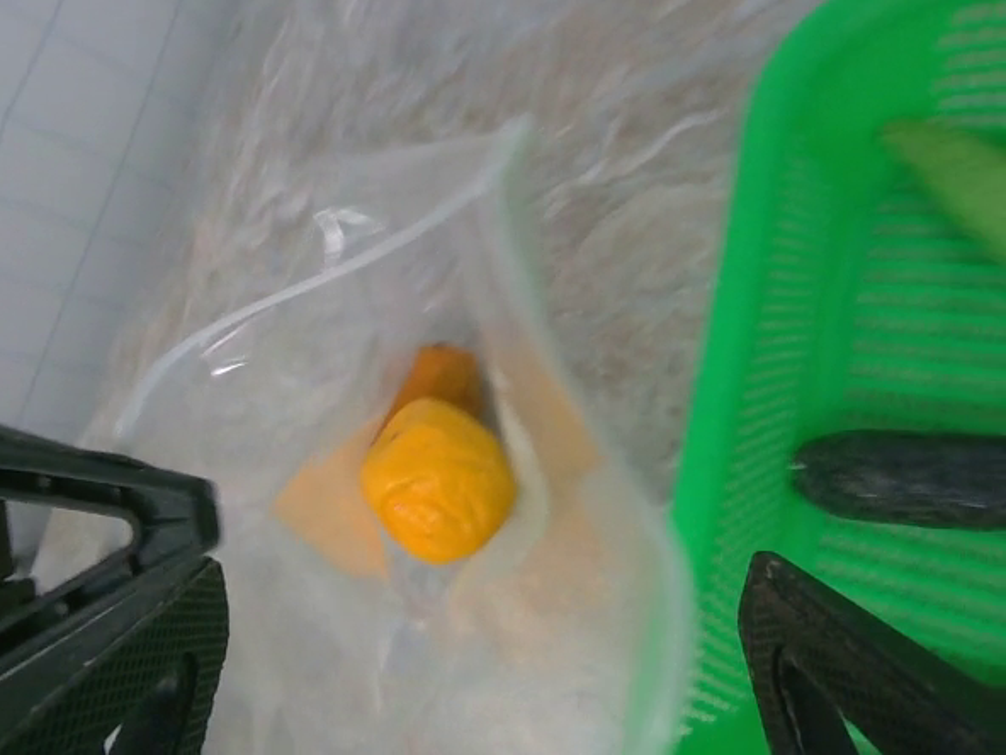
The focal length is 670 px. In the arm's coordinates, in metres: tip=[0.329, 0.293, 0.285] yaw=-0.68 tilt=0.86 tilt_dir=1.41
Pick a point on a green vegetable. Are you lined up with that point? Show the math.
Green vegetable: at (959, 167)
Spot straight below the gripper: (729, 550)
Offset right in the image: about 0.101 m
Offset up in the image: about 0.158 m
Image right, in the arm's axes = (cos(yaw), sin(yaw)) = (cos(-0.68), sin(-0.68)) = (0.778, -0.629)
Image up, in the arm's axes = (-sin(yaw), cos(yaw)) = (0.629, 0.778)
Move = offset right * image right + offset up * image up = 0.101 * (0.778, -0.629) + 0.158 * (0.629, 0.778) = (0.178, 0.059) m
Target = tip + move = (0.329, 0.293) + (0.178, 0.059) = (0.507, 0.352) m
Length of the move = sqrt(0.178^2 + 0.059^2) = 0.188 m
Lined up (within 0.02 m)? 0.188 >= 0.02, so no
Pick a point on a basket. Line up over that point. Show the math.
Basket: at (860, 313)
Spot straight below the gripper: (729, 550)
Offset right in the image: about 0.057 m
Offset up in the image: about 0.108 m
Image right, in the arm's axes = (cos(yaw), sin(yaw)) = (cos(-0.68), sin(-0.68)) = (0.778, -0.629)
Image up, in the arm's axes = (-sin(yaw), cos(yaw)) = (0.629, 0.778)
Move = offset right * image right + offset up * image up = 0.057 * (0.778, -0.629) + 0.108 * (0.629, 0.778) = (0.112, 0.048) m
Target = tip + move = (0.329, 0.293) + (0.112, 0.048) = (0.441, 0.341) m
Length of the move = sqrt(0.112^2 + 0.048^2) = 0.122 m
Already lined up (within 0.02 m)? 0.122 >= 0.02, so no
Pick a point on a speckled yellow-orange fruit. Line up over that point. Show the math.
Speckled yellow-orange fruit: at (437, 482)
Spot straight below the gripper: (729, 550)
Offset right in the image: about -0.128 m
Offset up in the image: about 0.031 m
Image right, in the arm's axes = (cos(yaw), sin(yaw)) = (cos(-0.68), sin(-0.68)) = (0.778, -0.629)
Image up, in the arm's axes = (-sin(yaw), cos(yaw)) = (0.629, 0.778)
Move = offset right * image right + offset up * image up = -0.128 * (0.778, -0.629) + 0.031 * (0.629, 0.778) = (-0.080, 0.105) m
Target = tip + move = (0.329, 0.293) + (-0.080, 0.105) = (0.249, 0.398) m
Length of the move = sqrt((-0.080)^2 + 0.105^2) = 0.132 m
Already lined up (within 0.02 m)? 0.132 >= 0.02, so no
